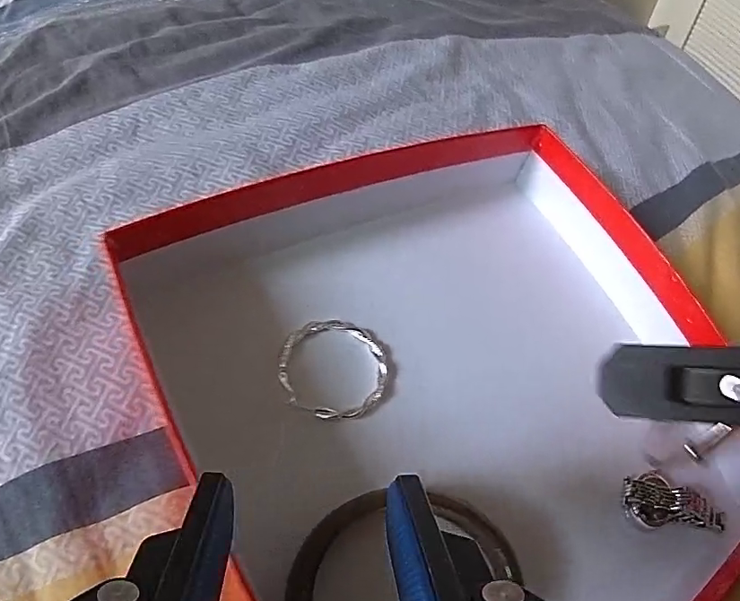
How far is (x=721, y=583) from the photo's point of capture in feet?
0.479

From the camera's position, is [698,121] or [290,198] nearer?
[290,198]

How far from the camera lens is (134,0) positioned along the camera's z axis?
37.0 cm

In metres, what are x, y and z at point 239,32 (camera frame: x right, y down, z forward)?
(-0.084, -0.185, 0.340)

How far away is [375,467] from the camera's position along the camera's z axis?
17.9 centimetres

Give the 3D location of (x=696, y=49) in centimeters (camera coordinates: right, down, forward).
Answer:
(76.0, -58.4, 101.7)

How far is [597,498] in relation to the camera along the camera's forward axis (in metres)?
0.190

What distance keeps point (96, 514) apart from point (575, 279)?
0.224m

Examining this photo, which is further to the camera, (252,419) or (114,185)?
(114,185)

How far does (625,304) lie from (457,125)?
0.133 metres

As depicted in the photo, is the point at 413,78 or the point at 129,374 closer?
the point at 129,374

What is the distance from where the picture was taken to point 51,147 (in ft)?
0.806

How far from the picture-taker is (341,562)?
0.157 metres

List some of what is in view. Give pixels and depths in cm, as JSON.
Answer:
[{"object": "bed", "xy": [29, 33], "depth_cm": 32.5}, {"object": "red box", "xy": [594, 266], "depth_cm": 25.4}]

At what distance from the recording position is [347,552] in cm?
16.0

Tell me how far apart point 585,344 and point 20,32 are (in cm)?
43.6

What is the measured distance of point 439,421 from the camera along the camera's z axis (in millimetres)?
195

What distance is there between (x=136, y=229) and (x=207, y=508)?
0.108 metres
